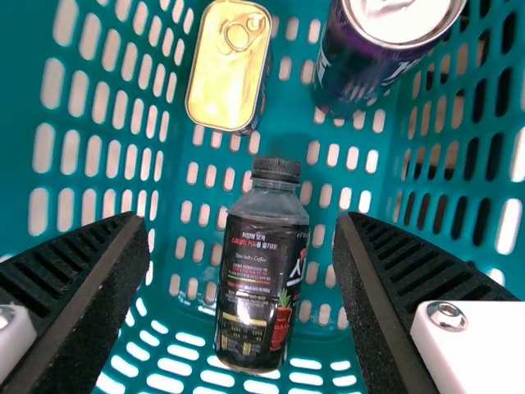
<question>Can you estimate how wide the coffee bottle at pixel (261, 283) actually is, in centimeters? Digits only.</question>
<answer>6.1</answer>
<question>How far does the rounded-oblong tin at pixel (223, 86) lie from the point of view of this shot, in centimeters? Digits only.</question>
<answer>25.0</answer>
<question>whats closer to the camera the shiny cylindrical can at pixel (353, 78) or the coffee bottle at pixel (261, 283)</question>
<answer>shiny cylindrical can</answer>
